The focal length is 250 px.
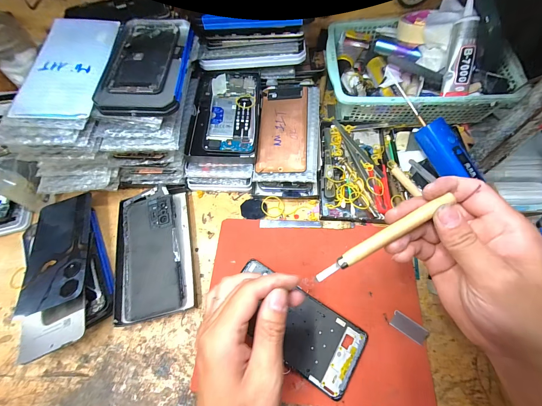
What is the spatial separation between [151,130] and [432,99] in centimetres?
36.8

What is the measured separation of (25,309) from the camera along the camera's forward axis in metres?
0.28

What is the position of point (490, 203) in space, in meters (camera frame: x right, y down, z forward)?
(0.165, 0.000, 0.190)

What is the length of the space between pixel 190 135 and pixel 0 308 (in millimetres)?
330

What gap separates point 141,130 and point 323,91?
12.15 inches

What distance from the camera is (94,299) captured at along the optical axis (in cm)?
29.7

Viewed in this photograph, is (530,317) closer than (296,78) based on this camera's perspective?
Yes

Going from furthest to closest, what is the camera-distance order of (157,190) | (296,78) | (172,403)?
(296,78) → (157,190) → (172,403)

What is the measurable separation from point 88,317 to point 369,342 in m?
0.32

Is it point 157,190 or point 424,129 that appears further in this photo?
point 157,190

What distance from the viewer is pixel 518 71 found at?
35.4cm

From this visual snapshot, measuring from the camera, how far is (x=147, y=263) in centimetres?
33.7

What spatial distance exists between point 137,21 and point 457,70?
1.454 feet

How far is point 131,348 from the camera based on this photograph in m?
0.30

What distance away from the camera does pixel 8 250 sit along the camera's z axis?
1.220 feet

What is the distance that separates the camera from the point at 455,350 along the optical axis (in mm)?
276

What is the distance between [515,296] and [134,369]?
1.181 feet

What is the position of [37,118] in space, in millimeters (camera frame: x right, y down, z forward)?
(-241, -88, 261)

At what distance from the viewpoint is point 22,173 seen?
374 millimetres

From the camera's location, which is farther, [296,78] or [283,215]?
[296,78]

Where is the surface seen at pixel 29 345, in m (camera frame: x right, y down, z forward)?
(-0.259, 0.153, 0.270)

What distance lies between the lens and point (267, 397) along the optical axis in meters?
0.17

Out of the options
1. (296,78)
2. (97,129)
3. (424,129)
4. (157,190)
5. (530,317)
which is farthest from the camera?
(296,78)
